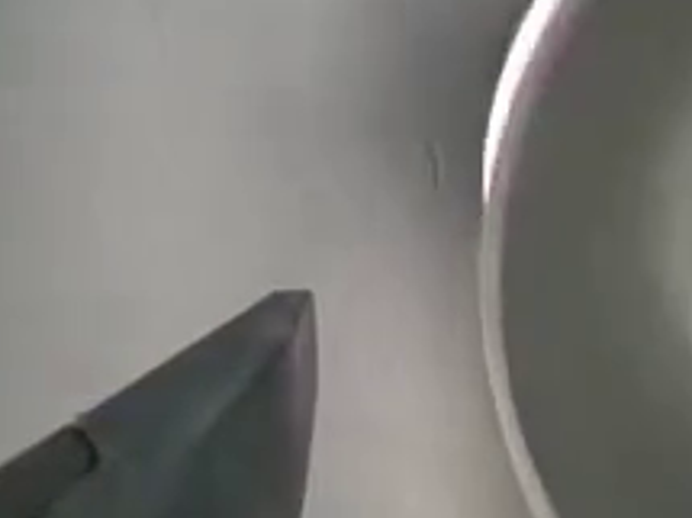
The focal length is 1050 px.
### Tell me the distance from the viewpoint to the surface at (223,53). Answer in centimetres. No need to be exact.
About 28 cm.

### Please determine how far apart the surface at (8,268) and the surface at (223,53) are. Answer in centimetres. No need to be exact.
About 8 cm.

### The surface at (410,85) and the surface at (120,4): distance in centimetres? No need to be exact.
About 8 cm.

### Depth of the surface at (152,442) from the viewer in centimetres? No need to be exact.
About 7 cm.

### What's the distance to the surface at (120,4) from the camera position in centimetres? No need to be exact.
About 28 cm.

### Please report the distance between the lens and the surface at (114,236). Answer in centimetres. No need to be exact.
About 29 cm.

### Let me know the depth of the surface at (8,268). Answer in centimetres. No need to be exact.
About 30 cm.

### What's the range from the camera to the surface at (410,85) in centimetres? No need to be exact.
About 27 cm.

